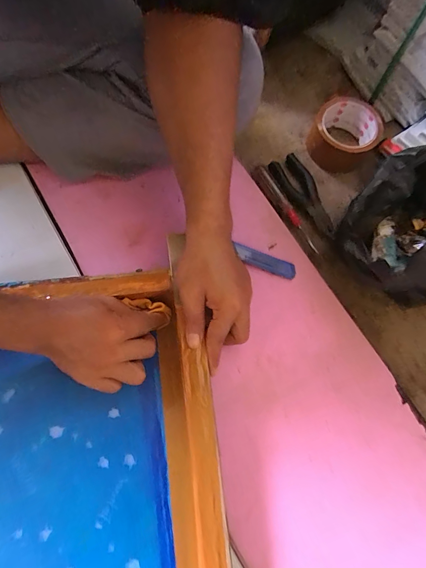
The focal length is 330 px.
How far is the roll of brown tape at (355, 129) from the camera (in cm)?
49.7
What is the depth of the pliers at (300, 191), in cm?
49.7
